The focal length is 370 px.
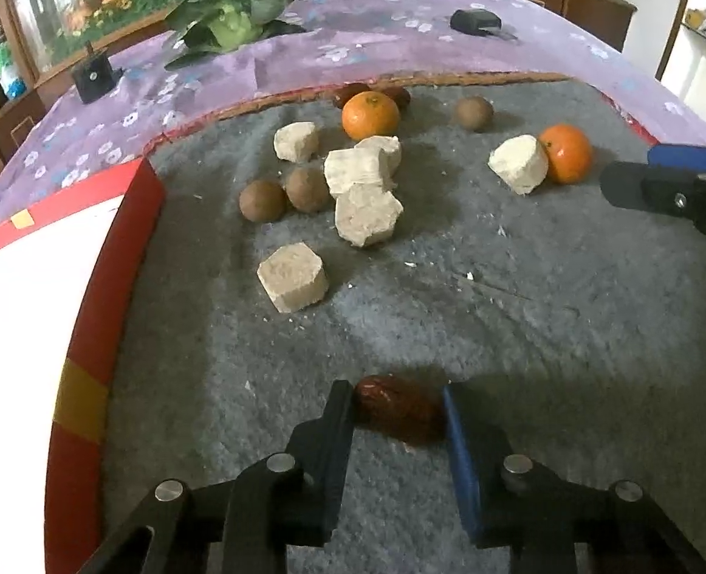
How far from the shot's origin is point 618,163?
0.365 feet

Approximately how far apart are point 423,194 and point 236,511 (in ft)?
0.538

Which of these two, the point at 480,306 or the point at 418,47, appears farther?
the point at 418,47

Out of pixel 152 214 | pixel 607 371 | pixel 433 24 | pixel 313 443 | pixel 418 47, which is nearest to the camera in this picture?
pixel 313 443

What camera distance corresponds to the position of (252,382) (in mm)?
131

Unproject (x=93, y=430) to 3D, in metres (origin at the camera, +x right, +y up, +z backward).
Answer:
(-0.104, -0.053, -0.113)

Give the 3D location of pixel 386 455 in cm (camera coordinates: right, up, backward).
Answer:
(1.0, -5.6, -11.5)

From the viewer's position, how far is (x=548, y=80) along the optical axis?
249mm

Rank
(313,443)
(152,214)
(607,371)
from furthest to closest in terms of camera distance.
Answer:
1. (152,214)
2. (607,371)
3. (313,443)

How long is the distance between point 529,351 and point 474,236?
0.061 m

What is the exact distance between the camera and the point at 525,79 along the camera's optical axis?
0.250 meters

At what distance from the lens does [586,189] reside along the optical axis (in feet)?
0.599

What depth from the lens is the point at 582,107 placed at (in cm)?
23.4

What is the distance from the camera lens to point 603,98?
235 mm

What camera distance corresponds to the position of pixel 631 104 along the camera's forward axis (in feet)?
0.833

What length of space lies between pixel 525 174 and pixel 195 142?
210mm

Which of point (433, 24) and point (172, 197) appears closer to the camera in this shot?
point (172, 197)

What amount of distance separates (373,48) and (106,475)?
1.189 feet

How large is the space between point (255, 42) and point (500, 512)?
0.451 metres

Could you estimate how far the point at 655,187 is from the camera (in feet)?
0.317

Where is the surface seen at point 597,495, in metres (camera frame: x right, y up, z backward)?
(0.052, -0.045, -0.059)

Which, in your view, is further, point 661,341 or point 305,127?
point 305,127

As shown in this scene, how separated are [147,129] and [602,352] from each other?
0.364m
